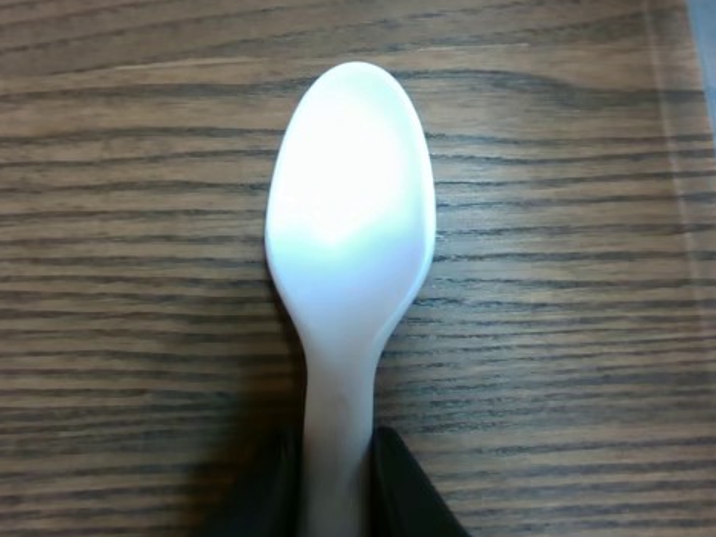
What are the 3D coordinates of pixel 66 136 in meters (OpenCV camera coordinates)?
(-0.063, -0.029, 0.105)

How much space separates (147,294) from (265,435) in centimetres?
3.8

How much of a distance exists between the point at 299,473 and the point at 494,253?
2.31 inches

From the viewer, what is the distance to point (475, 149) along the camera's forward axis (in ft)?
0.354

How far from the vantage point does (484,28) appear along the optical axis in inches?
4.39

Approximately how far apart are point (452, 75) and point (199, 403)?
0.088 m

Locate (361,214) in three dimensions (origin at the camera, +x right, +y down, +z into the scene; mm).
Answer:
(1, -11, 101)

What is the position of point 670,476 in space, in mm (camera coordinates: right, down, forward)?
(62, 41, 100)

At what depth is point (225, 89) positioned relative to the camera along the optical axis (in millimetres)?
108

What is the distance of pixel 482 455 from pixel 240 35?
0.103 m

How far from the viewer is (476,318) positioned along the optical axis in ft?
0.339

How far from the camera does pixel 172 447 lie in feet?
0.320

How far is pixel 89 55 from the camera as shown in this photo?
10.7 cm

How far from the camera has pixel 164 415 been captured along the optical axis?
98 millimetres

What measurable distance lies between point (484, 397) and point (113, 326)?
7.7 centimetres

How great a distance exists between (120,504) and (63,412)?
0.071 ft

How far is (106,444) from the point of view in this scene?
0.319 feet

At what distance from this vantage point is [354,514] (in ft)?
0.300
